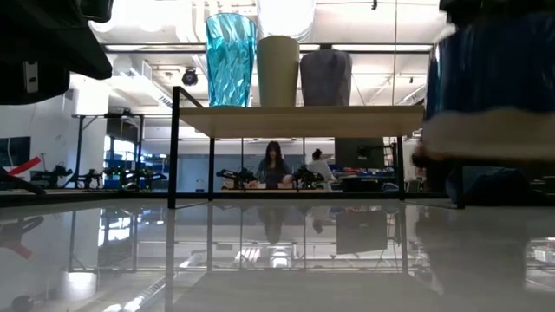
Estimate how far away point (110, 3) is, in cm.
27.1
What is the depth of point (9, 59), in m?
0.212
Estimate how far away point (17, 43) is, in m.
0.197
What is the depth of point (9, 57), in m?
0.211
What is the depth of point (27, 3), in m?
0.183
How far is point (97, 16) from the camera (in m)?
0.275
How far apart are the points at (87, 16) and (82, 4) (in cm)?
1.1
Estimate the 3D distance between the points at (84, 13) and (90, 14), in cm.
0.5
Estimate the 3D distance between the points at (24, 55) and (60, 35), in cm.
3.7
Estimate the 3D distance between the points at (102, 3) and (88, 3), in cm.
1.2
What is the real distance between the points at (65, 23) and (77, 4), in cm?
2.2
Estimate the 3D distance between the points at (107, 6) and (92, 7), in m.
0.014
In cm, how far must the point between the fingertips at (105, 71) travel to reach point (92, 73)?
0.8
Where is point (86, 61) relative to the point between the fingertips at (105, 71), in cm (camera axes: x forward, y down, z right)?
-0.8, -0.4, -0.8
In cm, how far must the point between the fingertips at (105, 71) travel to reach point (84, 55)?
1.5
